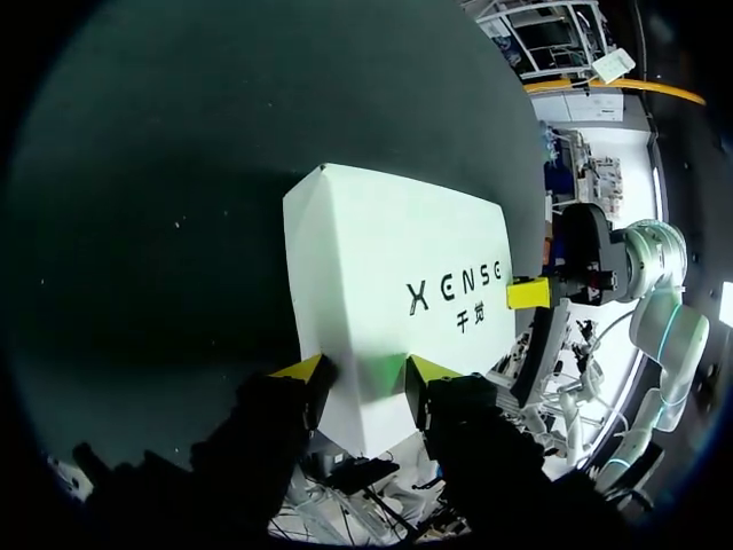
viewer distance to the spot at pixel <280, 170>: 12.1 cm
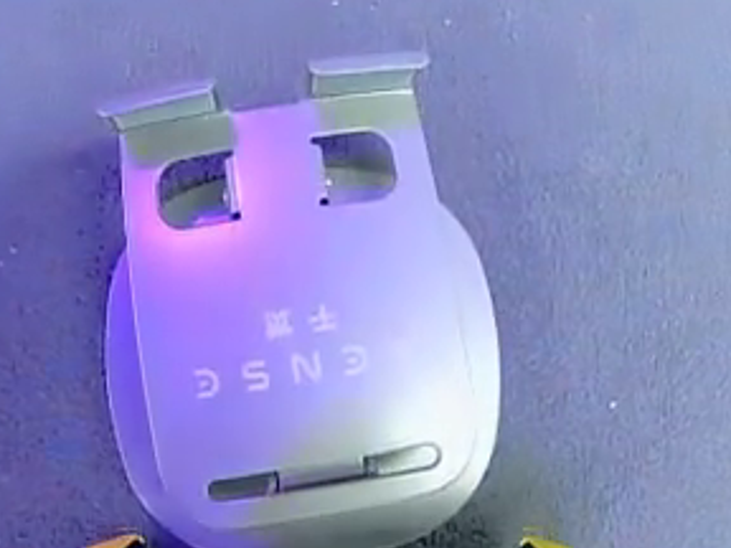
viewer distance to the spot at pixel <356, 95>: 10.0 cm
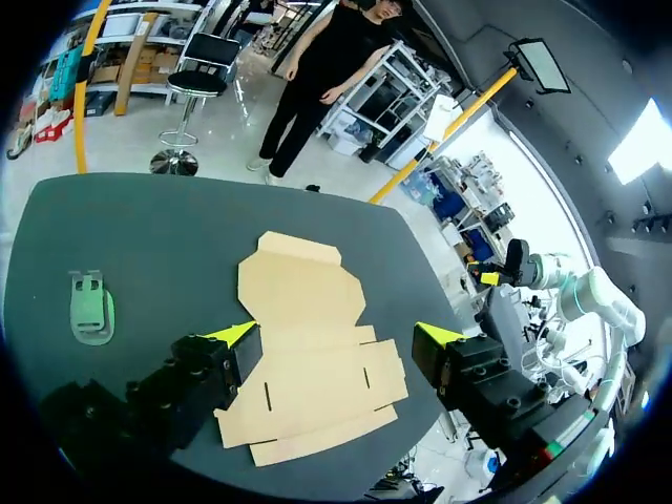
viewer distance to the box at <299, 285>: 39.0 cm
